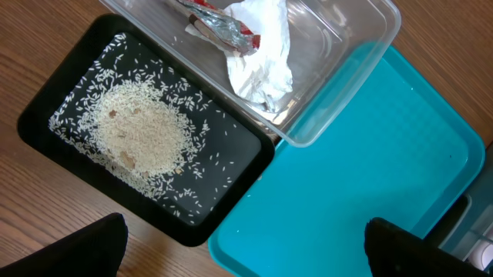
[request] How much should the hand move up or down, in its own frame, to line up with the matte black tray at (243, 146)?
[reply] down: 98 millimetres
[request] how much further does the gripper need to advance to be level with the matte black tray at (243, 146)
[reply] 253 millimetres
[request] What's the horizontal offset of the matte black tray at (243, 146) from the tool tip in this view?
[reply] left: 5 millimetres
